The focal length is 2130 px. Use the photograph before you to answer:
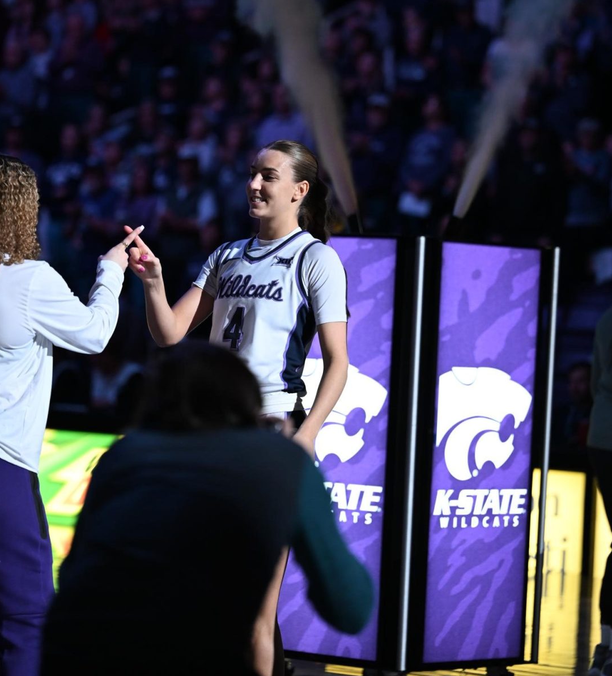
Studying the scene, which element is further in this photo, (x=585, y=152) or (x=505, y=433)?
(x=585, y=152)

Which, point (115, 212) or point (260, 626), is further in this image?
point (115, 212)

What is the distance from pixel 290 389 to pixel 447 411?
4.99ft

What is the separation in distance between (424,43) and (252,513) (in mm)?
14456

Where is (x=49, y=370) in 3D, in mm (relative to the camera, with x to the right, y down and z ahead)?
(-638, 80, 5289)

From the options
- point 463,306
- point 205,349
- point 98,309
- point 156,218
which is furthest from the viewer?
point 156,218

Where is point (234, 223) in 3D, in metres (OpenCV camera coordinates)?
(-0.57, -0.92, 17.08)

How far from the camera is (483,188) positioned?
596 inches

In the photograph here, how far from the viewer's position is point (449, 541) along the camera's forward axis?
7211 millimetres

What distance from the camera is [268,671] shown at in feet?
18.2

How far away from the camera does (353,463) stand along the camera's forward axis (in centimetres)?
716

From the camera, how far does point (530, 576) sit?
11.7m

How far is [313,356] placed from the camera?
281 inches

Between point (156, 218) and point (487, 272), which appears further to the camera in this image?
point (156, 218)

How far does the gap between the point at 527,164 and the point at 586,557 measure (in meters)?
3.65

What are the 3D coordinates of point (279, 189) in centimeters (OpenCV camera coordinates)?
(-8, -42, 599)

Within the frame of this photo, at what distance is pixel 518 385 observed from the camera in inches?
294

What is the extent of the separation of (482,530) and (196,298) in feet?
5.00

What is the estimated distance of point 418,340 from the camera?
281 inches

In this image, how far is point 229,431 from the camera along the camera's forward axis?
119 inches

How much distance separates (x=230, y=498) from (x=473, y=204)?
1220cm

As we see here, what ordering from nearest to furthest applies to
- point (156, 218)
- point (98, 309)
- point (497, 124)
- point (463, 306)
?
point (98, 309) < point (463, 306) < point (497, 124) < point (156, 218)

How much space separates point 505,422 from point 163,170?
11005mm
